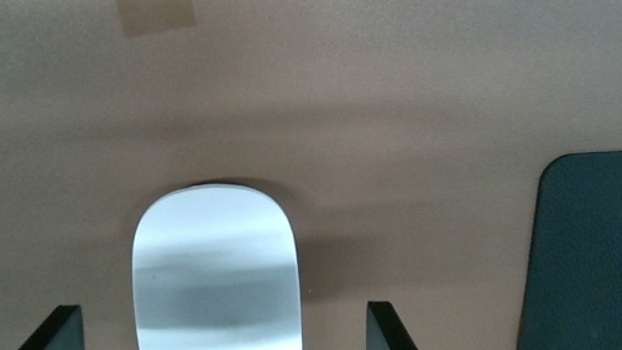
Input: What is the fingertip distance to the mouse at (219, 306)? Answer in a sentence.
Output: From the end effector fingertips to the mouse at (219, 306) it is 7 mm.
